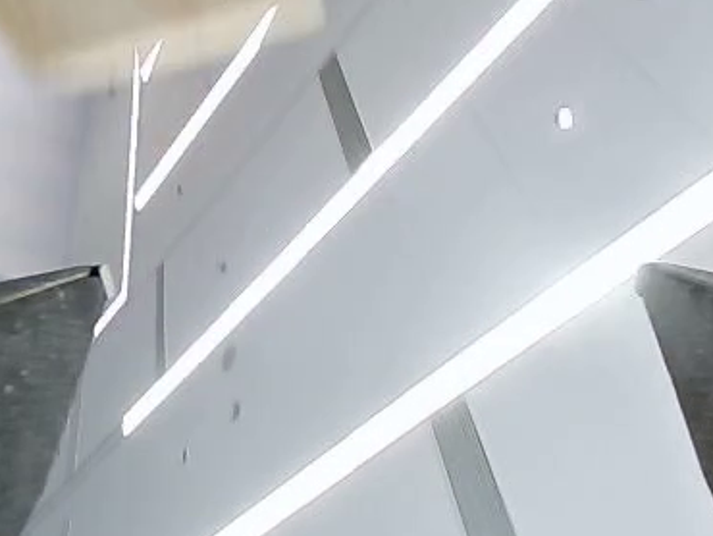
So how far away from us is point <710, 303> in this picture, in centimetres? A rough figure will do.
Approximately 8 centimetres.
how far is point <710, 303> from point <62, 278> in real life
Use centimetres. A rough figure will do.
Approximately 9 centimetres.
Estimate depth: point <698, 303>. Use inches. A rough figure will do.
Approximately 3 inches.
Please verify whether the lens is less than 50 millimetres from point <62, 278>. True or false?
False.
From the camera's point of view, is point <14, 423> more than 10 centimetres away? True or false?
False.
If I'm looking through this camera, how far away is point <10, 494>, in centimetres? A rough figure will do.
Approximately 8 centimetres.
